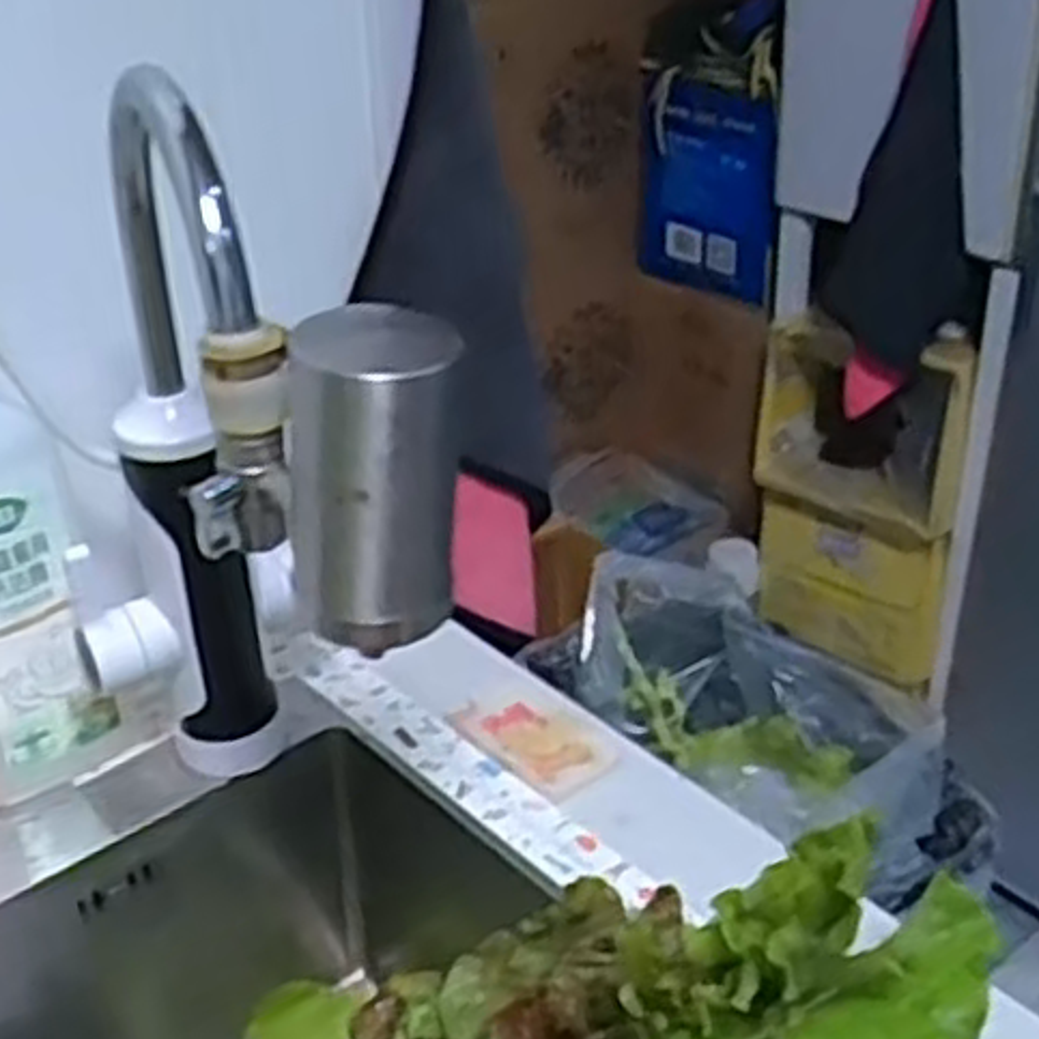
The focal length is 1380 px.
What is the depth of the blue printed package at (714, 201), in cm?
152.9
